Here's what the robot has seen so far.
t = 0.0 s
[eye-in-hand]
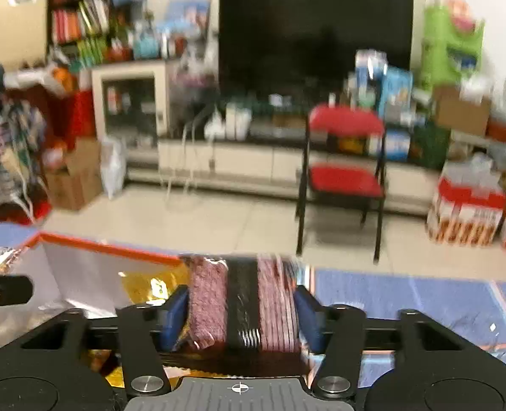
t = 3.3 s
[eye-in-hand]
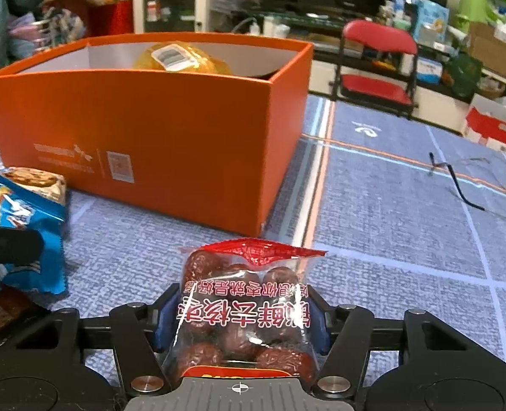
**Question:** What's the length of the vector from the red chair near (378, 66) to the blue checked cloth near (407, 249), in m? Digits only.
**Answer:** 1.3

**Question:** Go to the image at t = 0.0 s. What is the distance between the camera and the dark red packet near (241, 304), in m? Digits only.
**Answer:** 0.1

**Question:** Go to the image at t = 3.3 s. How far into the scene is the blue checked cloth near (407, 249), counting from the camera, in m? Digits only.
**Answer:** 0.2

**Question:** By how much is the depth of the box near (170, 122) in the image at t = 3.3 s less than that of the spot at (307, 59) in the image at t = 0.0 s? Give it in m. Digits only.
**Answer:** 1.3

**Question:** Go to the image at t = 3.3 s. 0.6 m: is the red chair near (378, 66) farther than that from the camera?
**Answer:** Yes

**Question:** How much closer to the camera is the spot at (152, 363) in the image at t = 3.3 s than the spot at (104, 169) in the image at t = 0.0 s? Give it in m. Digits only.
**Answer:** 1.4

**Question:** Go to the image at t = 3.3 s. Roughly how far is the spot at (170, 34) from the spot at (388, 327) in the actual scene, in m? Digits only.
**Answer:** 0.3

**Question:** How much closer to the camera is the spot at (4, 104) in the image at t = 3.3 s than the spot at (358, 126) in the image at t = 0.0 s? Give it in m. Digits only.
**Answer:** 0.9

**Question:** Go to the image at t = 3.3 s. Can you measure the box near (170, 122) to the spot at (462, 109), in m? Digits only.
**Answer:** 1.4

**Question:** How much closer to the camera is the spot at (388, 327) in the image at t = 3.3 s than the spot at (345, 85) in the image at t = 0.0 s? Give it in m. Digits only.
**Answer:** 1.3

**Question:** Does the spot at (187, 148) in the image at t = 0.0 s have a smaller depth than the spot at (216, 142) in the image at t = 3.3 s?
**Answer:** No

